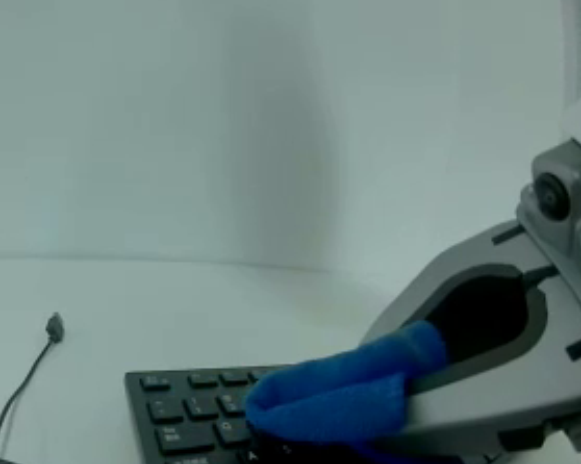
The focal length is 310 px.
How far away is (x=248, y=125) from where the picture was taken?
1.711ft

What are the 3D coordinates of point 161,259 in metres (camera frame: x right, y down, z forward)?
(-0.198, 0.036, 0.471)

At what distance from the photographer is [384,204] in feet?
2.389

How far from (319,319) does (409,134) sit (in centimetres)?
52.4

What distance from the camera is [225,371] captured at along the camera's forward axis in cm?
16.6

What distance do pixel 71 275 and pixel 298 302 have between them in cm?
29.9

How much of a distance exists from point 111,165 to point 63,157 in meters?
0.069

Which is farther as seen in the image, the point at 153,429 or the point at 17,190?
the point at 17,190

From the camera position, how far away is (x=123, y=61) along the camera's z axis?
0.398 m

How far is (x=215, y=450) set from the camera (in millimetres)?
110

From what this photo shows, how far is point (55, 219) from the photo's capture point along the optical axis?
36.8 cm

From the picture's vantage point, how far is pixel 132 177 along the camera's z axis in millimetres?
428

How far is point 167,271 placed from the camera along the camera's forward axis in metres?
0.421

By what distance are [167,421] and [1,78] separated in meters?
0.475

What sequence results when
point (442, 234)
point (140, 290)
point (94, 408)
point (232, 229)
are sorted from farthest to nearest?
point (442, 234)
point (232, 229)
point (140, 290)
point (94, 408)

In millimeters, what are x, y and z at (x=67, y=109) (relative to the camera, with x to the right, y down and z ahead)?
(-277, -188, 362)

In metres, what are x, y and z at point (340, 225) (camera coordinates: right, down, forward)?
(0.098, -0.013, 0.668)

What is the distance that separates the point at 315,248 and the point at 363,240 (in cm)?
12.8

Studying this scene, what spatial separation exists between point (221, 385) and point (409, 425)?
9.8cm

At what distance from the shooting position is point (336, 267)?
2.245 ft

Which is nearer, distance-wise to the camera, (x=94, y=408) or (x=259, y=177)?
(x=94, y=408)

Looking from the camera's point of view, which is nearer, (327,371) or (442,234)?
(327,371)

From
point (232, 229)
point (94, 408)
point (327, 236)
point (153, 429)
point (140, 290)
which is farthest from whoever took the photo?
point (327, 236)
